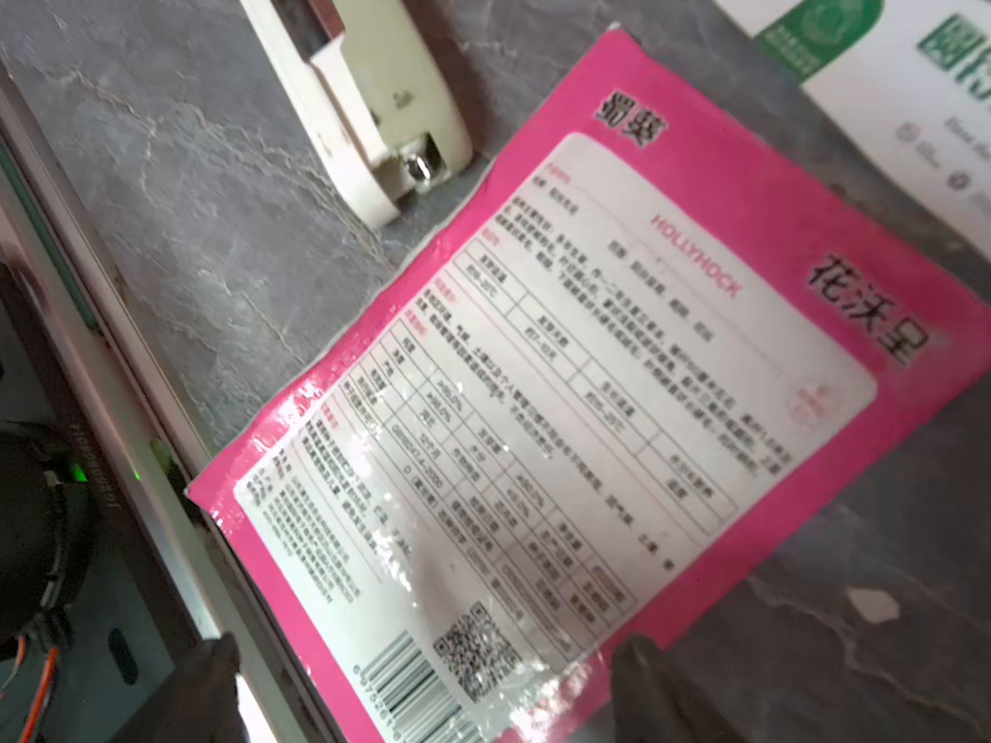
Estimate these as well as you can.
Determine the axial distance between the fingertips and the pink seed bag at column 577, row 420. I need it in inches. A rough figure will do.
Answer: In the pointing direction, the distance still to close between the jaws and the pink seed bag at column 577, row 420 is 2 in.
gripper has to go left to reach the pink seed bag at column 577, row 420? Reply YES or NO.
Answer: NO
